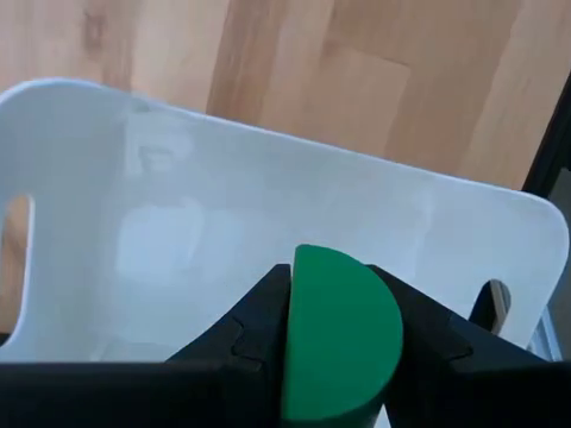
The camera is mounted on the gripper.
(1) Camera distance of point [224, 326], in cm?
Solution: Around 6.9 cm.
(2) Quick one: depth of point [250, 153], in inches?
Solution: 7.6 in or so.
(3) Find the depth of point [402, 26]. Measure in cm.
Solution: It's roughly 18.8 cm from the lens.
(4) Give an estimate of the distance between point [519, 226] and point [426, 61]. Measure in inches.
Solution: Around 3.8 in, point to point.
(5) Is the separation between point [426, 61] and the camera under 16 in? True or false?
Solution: True
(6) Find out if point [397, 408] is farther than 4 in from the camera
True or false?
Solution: False
